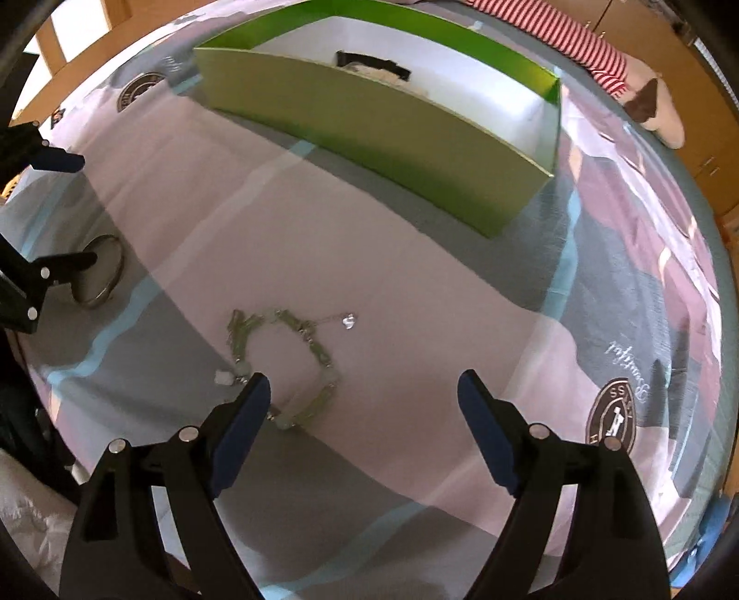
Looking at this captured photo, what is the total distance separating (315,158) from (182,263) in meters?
0.12

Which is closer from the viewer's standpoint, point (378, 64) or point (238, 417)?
point (238, 417)

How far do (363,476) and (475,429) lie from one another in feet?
0.23

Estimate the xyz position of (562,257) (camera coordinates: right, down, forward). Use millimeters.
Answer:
(143, -31, 168)

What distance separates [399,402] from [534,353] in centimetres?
8.4

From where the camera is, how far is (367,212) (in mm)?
172

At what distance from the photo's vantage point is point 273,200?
169 millimetres

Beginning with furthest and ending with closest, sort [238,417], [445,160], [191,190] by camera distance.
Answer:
[191,190] > [445,160] > [238,417]

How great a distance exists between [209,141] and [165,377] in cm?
18.1

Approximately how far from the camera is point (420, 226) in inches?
6.82

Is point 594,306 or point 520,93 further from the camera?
point 520,93

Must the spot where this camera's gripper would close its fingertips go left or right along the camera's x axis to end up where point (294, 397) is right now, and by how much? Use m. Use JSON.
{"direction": "left", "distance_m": 0.037}

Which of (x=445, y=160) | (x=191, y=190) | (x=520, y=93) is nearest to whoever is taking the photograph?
(x=445, y=160)

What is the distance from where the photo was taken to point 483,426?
0.08 metres

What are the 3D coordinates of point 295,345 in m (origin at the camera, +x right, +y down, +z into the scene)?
(-0.036, 0.024, 0.144)

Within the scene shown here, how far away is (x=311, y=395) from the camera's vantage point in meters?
0.14

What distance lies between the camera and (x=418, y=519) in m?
0.12

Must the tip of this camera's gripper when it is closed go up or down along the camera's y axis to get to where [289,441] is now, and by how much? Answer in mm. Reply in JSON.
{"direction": "down", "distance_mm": 36}

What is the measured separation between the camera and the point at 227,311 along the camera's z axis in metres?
0.14

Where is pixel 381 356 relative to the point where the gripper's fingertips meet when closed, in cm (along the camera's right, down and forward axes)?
(0.7, -0.7, 1.8)

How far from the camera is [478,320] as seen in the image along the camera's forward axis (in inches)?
6.23

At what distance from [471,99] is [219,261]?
284 mm

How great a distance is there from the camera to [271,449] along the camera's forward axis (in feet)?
0.41

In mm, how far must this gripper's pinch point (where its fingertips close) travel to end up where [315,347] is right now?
33

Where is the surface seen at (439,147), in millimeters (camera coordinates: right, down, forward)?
(41, -84, 135)

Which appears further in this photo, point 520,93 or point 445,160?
point 520,93

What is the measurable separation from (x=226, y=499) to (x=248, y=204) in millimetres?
179
